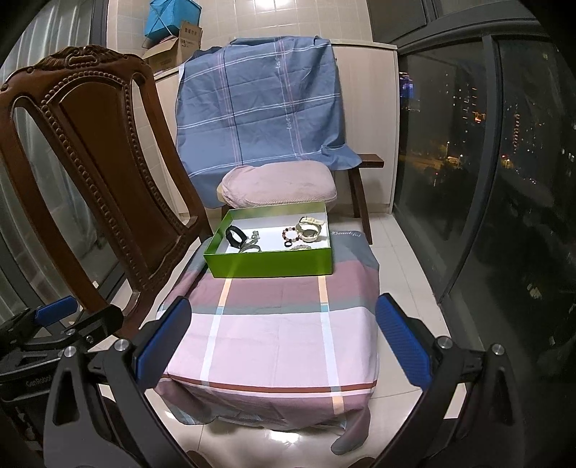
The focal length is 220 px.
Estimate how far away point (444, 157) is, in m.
0.75
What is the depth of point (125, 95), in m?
0.32
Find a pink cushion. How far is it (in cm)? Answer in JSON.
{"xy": [291, 181], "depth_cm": 72.7}
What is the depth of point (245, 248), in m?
0.58
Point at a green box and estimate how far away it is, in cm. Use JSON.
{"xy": [313, 262], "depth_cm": 44.6}
